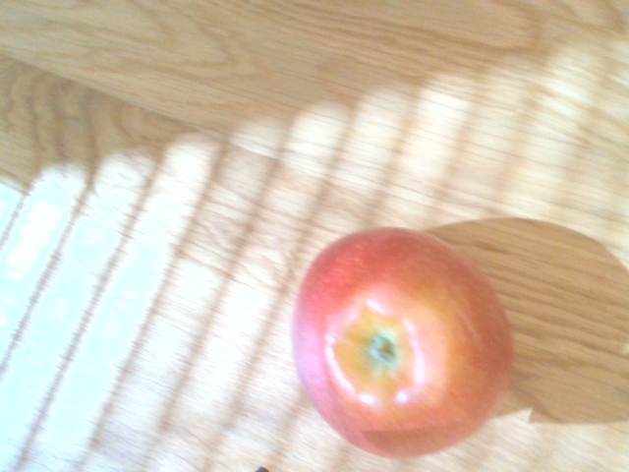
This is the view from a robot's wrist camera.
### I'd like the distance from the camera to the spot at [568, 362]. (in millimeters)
215 mm.

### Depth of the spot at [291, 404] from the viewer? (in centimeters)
21.8 cm.

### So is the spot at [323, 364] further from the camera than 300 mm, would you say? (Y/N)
N.

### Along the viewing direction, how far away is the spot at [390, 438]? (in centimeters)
16.3 cm.

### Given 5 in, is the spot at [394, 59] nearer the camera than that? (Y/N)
N.

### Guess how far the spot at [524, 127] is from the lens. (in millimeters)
232 mm.

